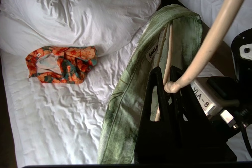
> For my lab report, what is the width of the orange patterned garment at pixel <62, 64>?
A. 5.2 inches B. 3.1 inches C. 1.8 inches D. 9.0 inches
D
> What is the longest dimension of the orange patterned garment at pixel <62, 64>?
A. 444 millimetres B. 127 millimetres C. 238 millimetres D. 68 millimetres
A
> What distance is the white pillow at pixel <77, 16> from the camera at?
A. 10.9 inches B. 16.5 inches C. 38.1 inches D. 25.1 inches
C
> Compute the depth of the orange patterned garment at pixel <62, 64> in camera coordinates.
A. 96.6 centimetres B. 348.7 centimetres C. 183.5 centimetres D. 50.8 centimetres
A
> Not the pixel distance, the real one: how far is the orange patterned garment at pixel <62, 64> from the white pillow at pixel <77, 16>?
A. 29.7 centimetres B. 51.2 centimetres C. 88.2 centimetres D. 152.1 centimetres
A
